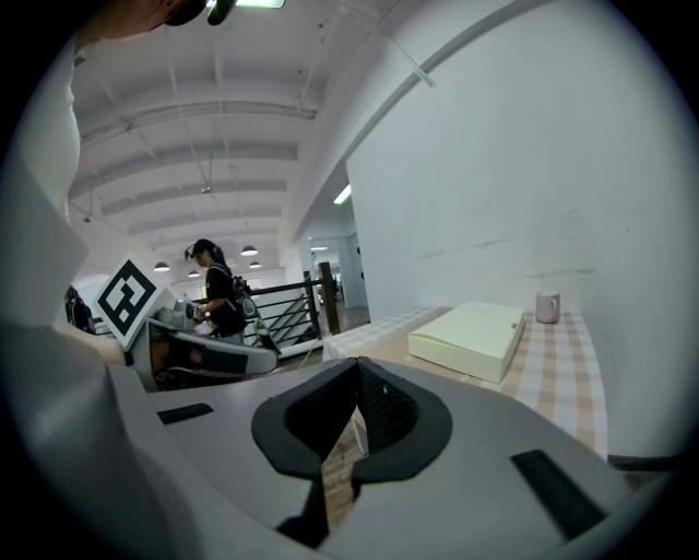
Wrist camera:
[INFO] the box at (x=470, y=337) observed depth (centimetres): 31.0
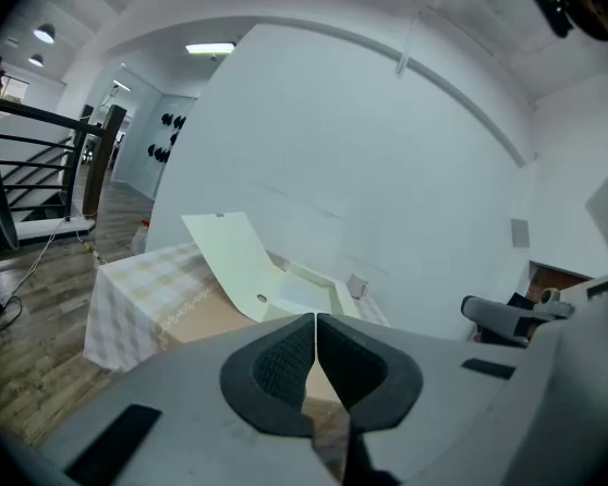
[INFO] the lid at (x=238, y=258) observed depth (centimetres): 42.8
